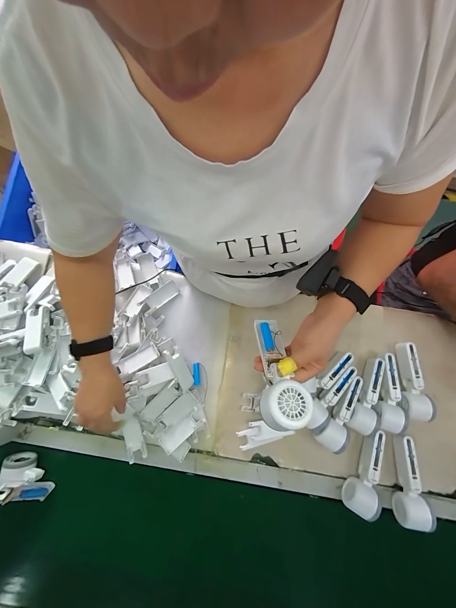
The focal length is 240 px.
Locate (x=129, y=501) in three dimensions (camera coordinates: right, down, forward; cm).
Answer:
(-21.4, 43.0, 52.7)

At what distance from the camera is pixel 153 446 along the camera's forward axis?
0.532 metres

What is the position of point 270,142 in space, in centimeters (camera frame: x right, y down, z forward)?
(3.3, -12.5, 18.8)

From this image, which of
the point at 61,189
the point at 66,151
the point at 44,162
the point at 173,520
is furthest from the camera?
the point at 173,520

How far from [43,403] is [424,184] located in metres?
0.747

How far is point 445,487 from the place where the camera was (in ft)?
1.657

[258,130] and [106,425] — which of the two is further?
[106,425]

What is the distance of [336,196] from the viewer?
8.83 inches

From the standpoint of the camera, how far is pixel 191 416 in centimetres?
53.8

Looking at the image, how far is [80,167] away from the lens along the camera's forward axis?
22.2cm

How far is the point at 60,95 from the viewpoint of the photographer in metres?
0.182

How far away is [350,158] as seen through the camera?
0.203 meters

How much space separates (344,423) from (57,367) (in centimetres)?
63.4

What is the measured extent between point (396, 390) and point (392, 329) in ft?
0.497

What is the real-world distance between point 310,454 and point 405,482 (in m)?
0.189

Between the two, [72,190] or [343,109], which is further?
[72,190]

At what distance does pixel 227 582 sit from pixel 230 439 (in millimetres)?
255

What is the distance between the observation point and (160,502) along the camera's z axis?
0.541m

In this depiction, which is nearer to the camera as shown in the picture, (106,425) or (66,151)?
(66,151)

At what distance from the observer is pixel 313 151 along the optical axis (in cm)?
19.6

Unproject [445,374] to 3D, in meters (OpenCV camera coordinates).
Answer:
(0.518, 0.169, 0.578)

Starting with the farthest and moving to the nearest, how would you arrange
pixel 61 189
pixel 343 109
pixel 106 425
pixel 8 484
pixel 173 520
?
1. pixel 173 520
2. pixel 8 484
3. pixel 106 425
4. pixel 61 189
5. pixel 343 109

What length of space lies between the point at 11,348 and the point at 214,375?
0.434 meters
